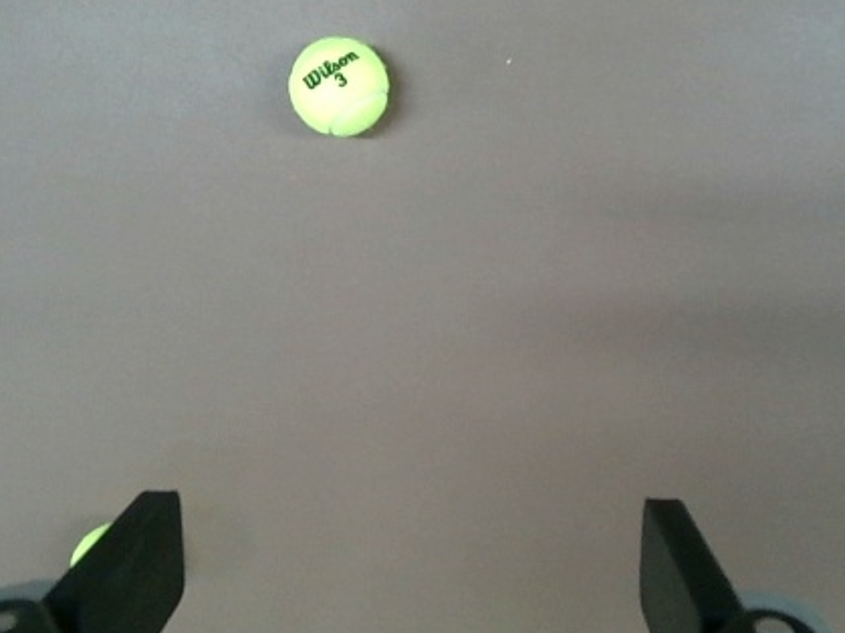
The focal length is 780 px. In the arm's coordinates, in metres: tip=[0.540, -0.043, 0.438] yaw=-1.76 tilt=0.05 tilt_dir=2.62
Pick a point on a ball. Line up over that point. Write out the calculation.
Ball: pixel (337, 75)
Going straight down, the gripper lands at: (459, 246)
Error right in the image ≈ -0.077 m
Error up in the image ≈ 0.127 m
Image right, in the arm's axes = (cos(yaw), sin(yaw)) = (cos(-1.76), sin(-1.76)) = (-0.188, -0.982)
Image up, in the arm's axes = (-sin(yaw), cos(yaw)) = (0.982, -0.188)
Move = error right · image right + error up · image up = -0.077 · (-0.188, -0.982) + 0.127 · (0.982, -0.188) = (0.139, 0.052) m
New position = tip + move = (0.540, -0.043) + (0.139, 0.052) = (0.679, 0.009) m
Distance to move = √(0.139² + 0.052²) = 0.148 m
Lined up before moving (within 0.02 m)? 0.148 ≥ 0.02, so no
